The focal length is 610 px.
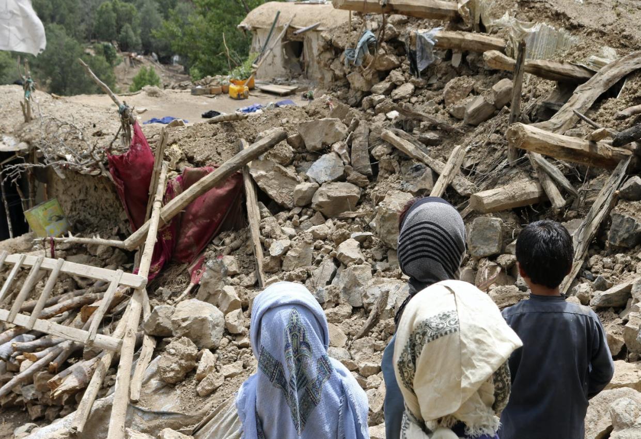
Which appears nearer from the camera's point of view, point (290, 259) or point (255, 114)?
point (290, 259)

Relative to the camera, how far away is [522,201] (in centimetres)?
516

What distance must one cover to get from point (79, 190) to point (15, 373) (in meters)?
3.07

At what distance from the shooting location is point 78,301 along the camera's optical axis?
7.36m

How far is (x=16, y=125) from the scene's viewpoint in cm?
1018

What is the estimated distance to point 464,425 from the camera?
5.61 feet

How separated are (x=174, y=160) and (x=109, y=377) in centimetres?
306

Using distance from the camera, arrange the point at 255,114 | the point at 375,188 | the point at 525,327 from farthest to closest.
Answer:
the point at 255,114 → the point at 375,188 → the point at 525,327

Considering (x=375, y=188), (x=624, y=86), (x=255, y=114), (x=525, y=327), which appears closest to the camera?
(x=525, y=327)

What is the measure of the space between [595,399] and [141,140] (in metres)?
6.27

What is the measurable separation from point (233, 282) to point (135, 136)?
2.46m

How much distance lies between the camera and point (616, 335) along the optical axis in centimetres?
361

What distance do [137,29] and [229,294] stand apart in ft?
127

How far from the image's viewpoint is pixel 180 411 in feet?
16.4

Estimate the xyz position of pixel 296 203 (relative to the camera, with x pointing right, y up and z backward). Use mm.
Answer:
(-283, 190, -7129)

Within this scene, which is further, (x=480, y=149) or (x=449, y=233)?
(x=480, y=149)

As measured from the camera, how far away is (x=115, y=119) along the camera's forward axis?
33.4ft

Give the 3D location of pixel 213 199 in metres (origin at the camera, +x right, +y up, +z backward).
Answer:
(-1.31, 0.24, -7.48)

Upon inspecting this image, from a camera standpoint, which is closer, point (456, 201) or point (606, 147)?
point (606, 147)

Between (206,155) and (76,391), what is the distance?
333 centimetres

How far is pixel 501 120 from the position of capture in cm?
627

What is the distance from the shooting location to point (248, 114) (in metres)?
8.54

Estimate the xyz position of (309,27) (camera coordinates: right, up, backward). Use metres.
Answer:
(-0.32, 5.65, -17.98)
